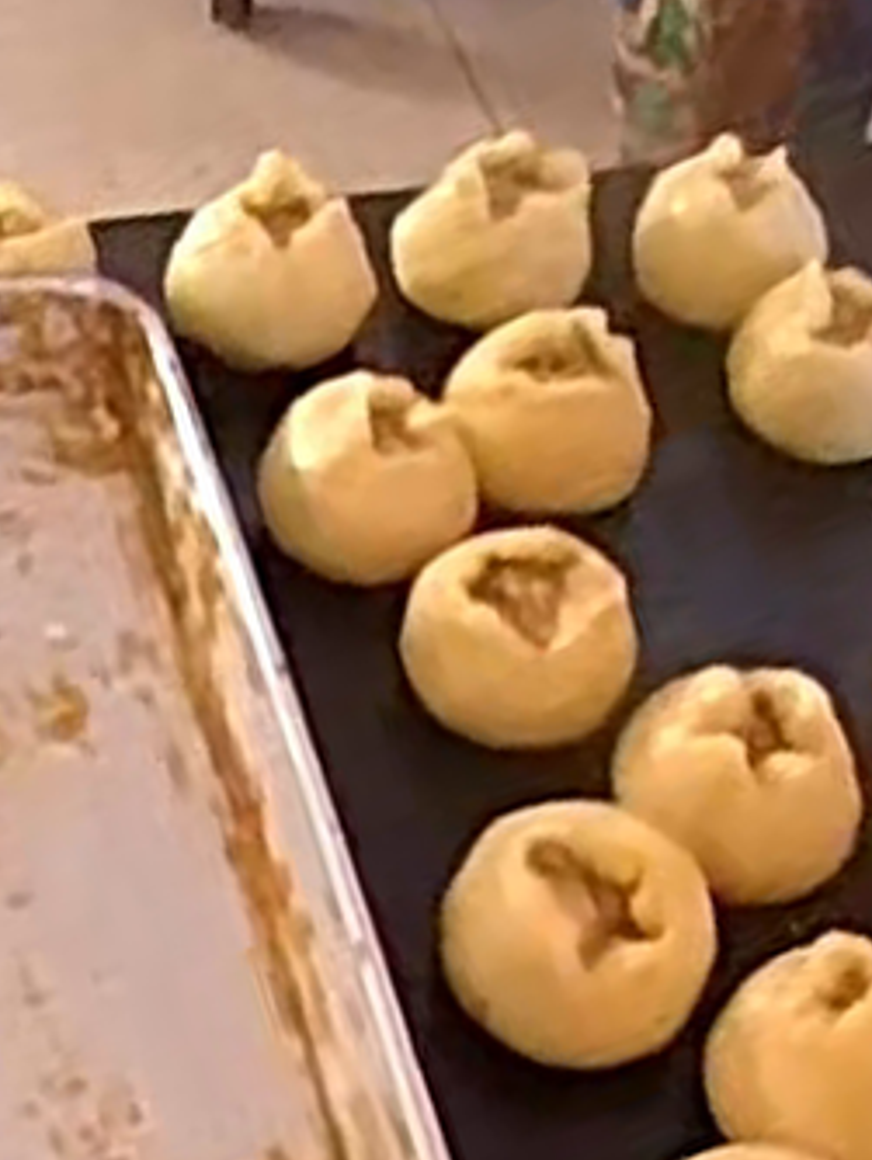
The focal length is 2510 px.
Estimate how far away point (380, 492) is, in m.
0.87
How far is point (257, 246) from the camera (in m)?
0.94
